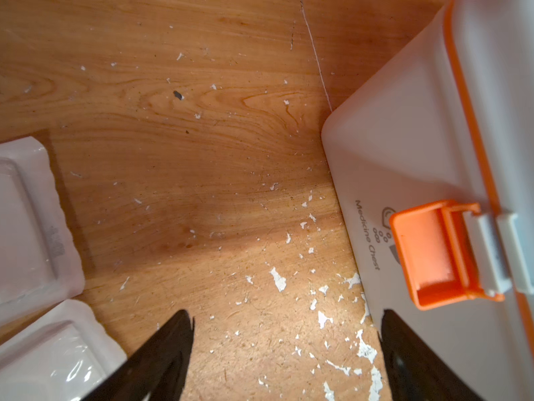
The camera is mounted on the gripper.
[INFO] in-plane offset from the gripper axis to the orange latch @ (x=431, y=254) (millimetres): right 73, then up 11
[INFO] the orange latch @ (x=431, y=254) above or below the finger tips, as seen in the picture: above
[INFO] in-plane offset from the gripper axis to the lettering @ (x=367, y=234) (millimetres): right 66, then down 24
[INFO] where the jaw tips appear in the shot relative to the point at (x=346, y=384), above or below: above
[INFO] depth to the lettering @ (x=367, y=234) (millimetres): 187
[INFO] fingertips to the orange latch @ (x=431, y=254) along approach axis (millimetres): 26
